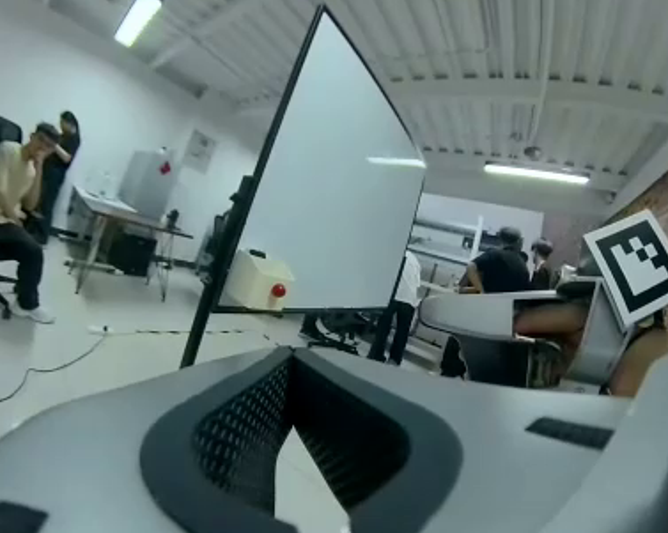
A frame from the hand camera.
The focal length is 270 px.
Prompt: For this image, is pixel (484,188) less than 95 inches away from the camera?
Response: No.

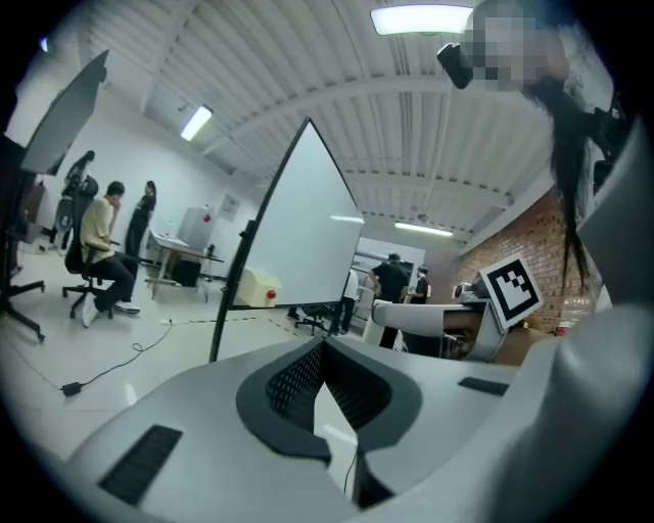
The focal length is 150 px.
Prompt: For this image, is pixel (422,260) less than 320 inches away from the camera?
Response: Yes.

